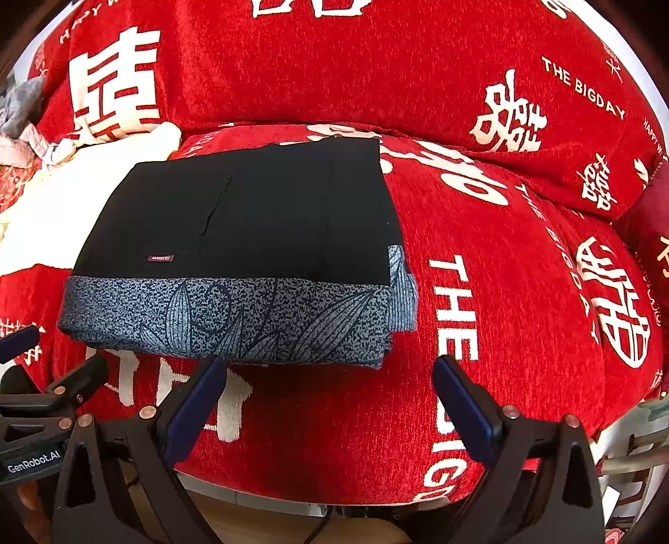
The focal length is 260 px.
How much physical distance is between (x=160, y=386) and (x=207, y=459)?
7.1 centimetres

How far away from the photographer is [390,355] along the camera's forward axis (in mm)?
188

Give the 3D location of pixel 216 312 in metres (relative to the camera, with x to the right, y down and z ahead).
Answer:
(-0.059, 0.014, 0.127)

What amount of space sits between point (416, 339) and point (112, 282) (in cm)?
22.4

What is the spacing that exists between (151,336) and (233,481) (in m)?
0.137

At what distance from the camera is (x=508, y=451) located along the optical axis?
48 mm

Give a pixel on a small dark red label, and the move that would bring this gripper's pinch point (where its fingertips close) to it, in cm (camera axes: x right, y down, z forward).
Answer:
(161, 259), offset (-11.2, -5.4, 1.5)

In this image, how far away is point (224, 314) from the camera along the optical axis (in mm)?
128

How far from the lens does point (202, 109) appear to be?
369mm

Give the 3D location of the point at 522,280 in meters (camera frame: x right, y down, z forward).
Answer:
(0.221, -0.005, 0.232)

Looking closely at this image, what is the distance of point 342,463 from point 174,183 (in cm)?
27.0

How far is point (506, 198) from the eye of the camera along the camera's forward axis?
334 mm

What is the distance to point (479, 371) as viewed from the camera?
18.3 cm

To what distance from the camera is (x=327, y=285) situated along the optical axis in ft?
0.438

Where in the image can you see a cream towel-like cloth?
[84,176]

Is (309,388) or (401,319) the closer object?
(401,319)

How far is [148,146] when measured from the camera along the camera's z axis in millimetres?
349

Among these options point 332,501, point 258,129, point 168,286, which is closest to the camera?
point 168,286

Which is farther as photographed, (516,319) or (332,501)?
(516,319)
